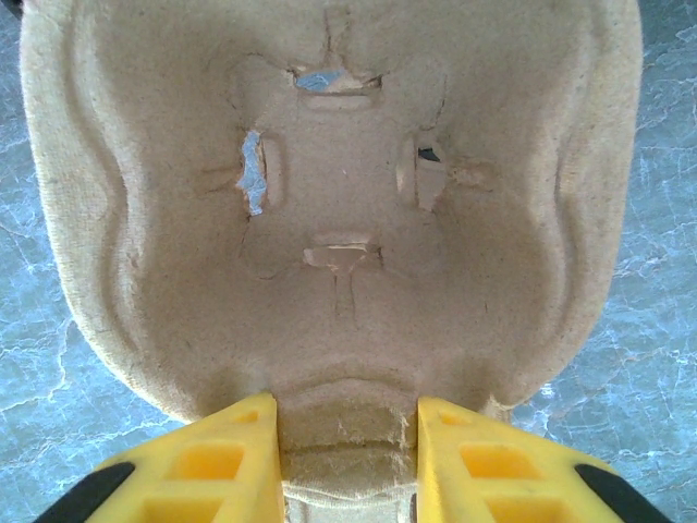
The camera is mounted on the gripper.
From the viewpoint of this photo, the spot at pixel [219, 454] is 2.8 inches away.
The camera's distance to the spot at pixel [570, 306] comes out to 3.3 inches.
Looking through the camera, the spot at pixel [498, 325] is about 3.7 inches away.
